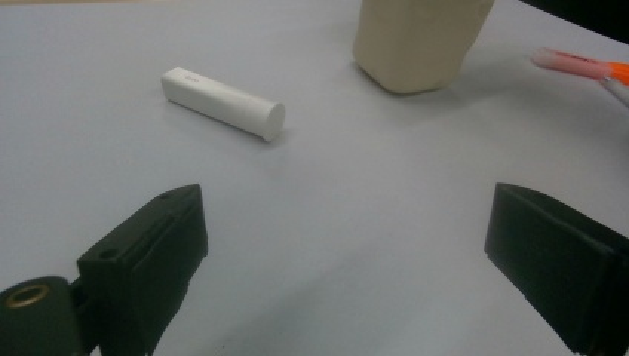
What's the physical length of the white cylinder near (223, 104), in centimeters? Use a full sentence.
Based on the photo, the length of the white cylinder near (223, 104) is estimated at 9.1 centimeters.

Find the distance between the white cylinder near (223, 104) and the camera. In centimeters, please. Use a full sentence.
From where the picture was taken, the white cylinder near (223, 104) is about 20.8 centimeters away.

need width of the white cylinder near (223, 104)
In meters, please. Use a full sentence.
The width across the white cylinder near (223, 104) works out to 0.024 meters.

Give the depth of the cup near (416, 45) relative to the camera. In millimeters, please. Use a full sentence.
The cup near (416, 45) has a depth from the camera of 243 millimeters.

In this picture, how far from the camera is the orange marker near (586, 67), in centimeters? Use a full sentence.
The orange marker near (586, 67) sits 35.9 centimeters from the camera.

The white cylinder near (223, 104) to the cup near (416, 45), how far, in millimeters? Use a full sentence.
The direct distance between the white cylinder near (223, 104) and the cup near (416, 45) works out to 151 millimeters.

